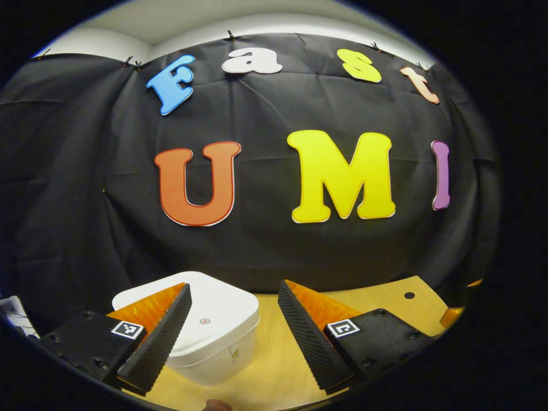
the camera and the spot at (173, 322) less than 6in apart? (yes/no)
yes
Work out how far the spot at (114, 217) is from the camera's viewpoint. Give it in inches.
20.2in
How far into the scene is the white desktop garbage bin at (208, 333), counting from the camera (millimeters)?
157mm
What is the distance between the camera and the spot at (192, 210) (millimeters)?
520mm
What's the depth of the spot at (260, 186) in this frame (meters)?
0.515m
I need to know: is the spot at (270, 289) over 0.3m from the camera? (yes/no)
yes
